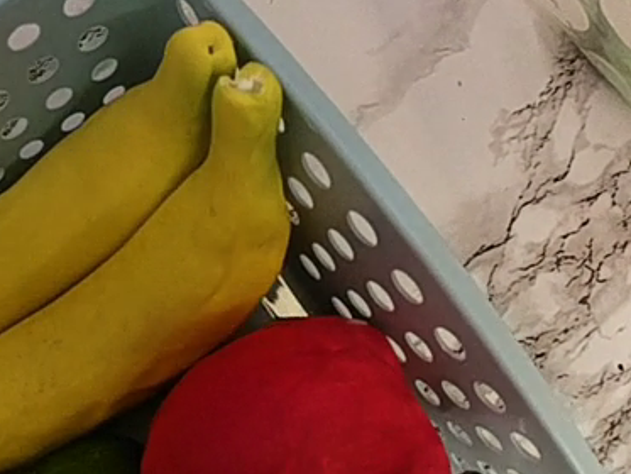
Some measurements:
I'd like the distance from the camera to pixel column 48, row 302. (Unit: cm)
13.9 cm
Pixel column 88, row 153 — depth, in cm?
12.9 cm
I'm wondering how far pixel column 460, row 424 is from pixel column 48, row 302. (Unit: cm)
11.2 cm
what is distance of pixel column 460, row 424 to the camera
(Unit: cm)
13.6 cm
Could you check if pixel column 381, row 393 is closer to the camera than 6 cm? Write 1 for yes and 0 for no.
0
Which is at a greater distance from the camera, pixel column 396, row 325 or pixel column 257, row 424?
pixel column 396, row 325
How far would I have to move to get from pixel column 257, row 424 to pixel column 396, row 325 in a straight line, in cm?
4.1 cm
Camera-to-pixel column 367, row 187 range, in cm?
10.2 cm
